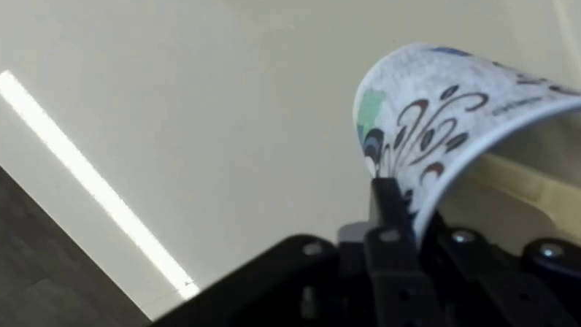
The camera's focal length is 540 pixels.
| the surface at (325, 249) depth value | 0.120 m |
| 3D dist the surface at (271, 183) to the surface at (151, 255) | 0.116 m |
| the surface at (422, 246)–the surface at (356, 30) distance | 0.246 m |
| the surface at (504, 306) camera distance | 0.094 m |
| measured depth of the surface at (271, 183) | 0.409 m |
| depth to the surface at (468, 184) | 0.202 m |
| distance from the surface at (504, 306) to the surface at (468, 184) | 0.114 m |
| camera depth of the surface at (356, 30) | 0.357 m |
